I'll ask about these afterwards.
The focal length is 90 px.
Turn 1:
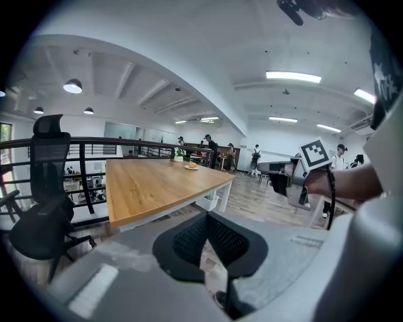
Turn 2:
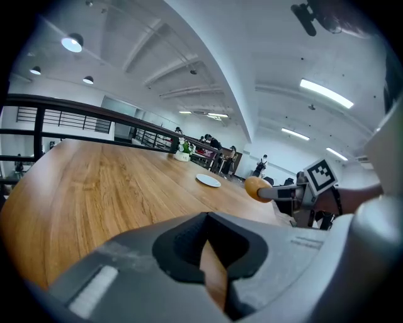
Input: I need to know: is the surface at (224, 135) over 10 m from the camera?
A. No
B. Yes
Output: A
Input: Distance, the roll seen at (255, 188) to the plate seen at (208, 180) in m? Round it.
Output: 0.3 m
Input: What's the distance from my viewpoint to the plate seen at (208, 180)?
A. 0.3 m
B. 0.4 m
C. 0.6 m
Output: C
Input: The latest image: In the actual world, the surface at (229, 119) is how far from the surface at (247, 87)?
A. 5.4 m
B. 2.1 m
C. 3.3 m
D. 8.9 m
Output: C
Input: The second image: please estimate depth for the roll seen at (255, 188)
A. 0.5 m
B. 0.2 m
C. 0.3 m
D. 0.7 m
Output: B
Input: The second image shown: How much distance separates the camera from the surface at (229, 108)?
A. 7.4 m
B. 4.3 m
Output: B
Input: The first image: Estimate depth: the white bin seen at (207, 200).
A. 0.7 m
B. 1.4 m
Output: B
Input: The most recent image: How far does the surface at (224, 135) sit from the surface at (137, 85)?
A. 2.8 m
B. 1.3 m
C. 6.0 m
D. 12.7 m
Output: C
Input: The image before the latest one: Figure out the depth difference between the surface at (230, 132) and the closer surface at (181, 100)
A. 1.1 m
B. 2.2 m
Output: A
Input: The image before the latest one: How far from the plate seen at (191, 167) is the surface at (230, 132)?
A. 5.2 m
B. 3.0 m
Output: A
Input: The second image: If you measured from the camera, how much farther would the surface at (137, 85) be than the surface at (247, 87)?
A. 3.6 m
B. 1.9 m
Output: B
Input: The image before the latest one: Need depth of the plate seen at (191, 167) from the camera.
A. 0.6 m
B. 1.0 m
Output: B
